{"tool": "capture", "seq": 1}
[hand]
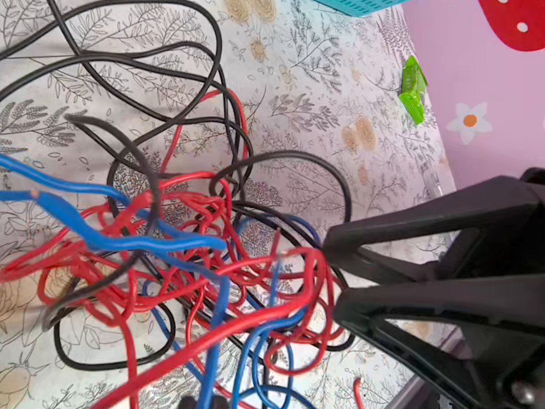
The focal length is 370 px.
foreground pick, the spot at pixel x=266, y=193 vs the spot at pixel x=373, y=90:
The spot at pixel x=266, y=193
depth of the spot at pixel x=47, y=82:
18.2 centimeters
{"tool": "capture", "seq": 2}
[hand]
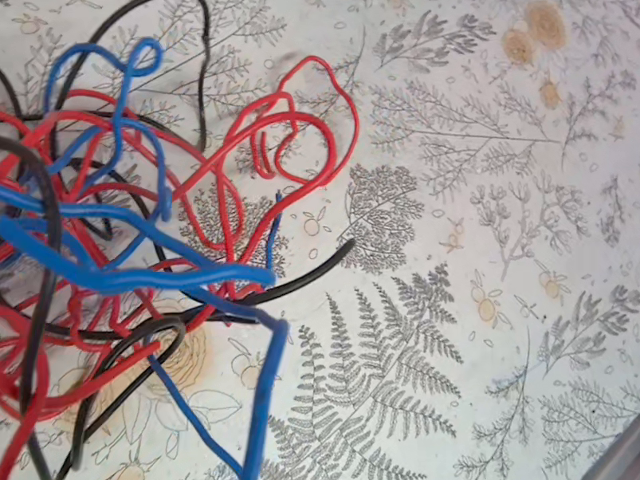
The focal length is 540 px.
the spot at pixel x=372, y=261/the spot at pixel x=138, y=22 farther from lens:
The spot at pixel x=372, y=261
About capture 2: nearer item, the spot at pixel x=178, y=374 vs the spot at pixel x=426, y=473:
The spot at pixel x=178, y=374
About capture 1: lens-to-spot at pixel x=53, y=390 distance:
15.9 centimeters
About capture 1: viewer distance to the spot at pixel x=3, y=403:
14.3 centimeters
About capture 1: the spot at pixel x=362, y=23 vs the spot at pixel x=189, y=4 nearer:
The spot at pixel x=189, y=4
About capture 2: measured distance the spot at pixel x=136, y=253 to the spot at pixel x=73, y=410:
6.8 centimeters
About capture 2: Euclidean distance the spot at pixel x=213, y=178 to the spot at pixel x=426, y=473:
18.0 centimeters
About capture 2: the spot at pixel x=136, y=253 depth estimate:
24.2 centimeters
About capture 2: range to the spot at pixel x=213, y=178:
26.7 centimeters
